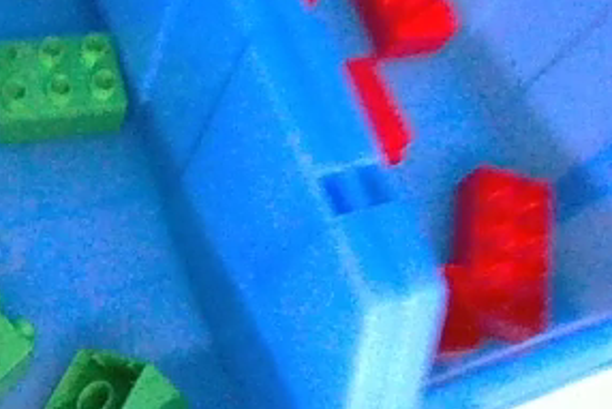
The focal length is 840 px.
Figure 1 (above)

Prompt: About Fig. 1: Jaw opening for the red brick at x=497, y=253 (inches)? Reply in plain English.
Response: Looks like 1.4 in.

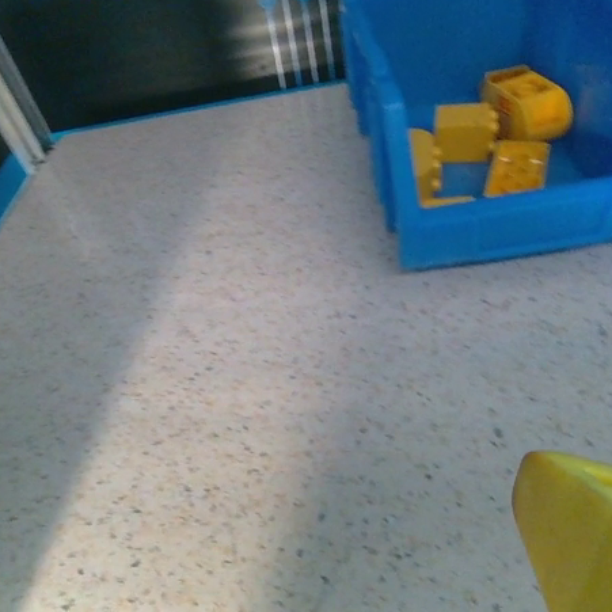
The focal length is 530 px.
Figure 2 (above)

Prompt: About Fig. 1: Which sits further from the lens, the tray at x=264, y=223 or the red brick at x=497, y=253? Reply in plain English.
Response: The red brick is the farther one.

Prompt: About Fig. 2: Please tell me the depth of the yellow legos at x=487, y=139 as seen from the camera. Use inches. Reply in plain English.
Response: I'd say 15.1 in.

